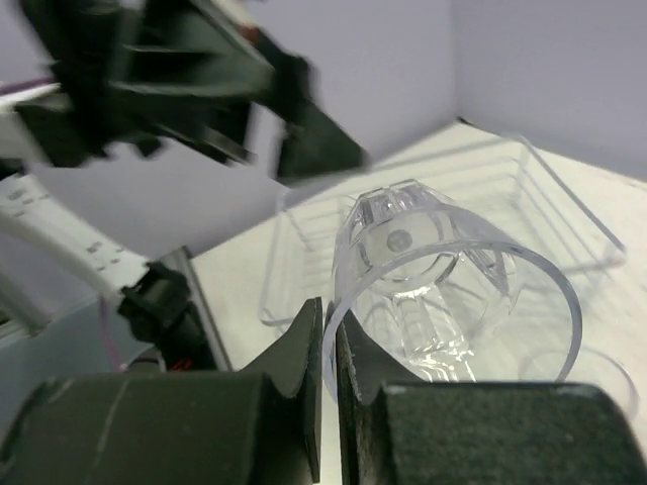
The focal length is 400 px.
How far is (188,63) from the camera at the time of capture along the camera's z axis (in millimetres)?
187

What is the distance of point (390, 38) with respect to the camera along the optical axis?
816mm

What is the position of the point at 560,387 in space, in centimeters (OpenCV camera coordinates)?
(2.0, 1.2, 3.4)

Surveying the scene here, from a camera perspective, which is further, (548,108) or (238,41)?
(548,108)

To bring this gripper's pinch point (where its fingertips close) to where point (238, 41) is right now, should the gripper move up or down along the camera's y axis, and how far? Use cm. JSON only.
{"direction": "up", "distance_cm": 10.9}

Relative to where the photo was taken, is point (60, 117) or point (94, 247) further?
point (94, 247)

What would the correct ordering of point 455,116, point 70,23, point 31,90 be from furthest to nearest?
point 455,116
point 31,90
point 70,23

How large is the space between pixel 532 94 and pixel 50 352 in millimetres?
1014

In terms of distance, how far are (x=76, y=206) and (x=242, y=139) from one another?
594 mm

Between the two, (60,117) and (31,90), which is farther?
(31,90)

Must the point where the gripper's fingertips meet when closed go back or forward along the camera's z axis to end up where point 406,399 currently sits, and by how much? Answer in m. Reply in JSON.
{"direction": "back", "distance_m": 0.117}

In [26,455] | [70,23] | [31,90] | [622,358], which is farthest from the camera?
[622,358]

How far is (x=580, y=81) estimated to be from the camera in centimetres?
67.4

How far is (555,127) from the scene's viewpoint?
0.764 metres

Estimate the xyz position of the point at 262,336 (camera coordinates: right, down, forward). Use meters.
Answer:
(-0.102, 0.130, 0.586)

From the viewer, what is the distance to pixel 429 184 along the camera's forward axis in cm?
77.8

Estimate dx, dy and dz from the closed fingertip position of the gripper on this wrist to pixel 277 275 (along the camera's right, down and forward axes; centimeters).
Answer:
(-9.2, 2.8, 53.7)

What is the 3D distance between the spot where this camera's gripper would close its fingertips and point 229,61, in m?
0.113

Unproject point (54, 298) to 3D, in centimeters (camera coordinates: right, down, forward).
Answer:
(-53.2, 9.5, 75.4)

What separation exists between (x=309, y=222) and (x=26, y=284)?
20.83 inches

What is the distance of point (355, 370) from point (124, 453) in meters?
0.058

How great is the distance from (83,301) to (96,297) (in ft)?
0.096

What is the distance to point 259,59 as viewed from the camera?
0.168 m

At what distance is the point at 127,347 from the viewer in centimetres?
64.8

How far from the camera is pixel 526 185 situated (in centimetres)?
69.7

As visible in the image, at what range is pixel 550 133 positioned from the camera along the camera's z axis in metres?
0.781

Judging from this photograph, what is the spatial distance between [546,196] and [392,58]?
17.03 inches
